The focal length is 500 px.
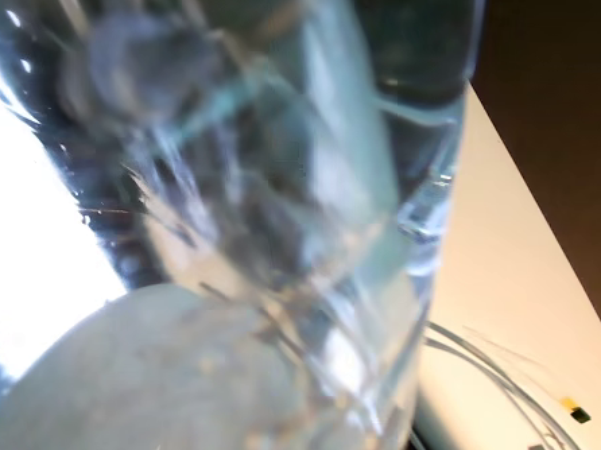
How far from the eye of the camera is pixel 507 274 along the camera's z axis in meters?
0.250

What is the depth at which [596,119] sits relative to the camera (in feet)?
0.600

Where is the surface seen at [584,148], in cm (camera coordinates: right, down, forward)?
(9.9, -2.7, 19.1)

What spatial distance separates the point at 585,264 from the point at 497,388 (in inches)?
4.51

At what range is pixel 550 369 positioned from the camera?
0.854 feet

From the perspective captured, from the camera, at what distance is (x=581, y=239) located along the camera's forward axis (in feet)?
0.691

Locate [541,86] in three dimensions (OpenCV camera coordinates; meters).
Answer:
(0.084, -0.049, 0.192)

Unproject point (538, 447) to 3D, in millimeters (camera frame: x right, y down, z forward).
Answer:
(132, 125, 299)

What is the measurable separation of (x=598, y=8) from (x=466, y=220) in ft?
0.324

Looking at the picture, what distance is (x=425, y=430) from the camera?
39.7cm

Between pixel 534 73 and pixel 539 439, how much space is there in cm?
20.6

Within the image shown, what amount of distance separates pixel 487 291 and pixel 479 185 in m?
0.065

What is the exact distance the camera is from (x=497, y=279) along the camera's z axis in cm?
25.5

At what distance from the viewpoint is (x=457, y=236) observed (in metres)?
0.244

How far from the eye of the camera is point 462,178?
0.222 metres

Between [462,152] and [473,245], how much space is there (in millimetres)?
58

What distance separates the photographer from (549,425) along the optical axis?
0.281m

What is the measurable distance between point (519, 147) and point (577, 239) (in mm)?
42
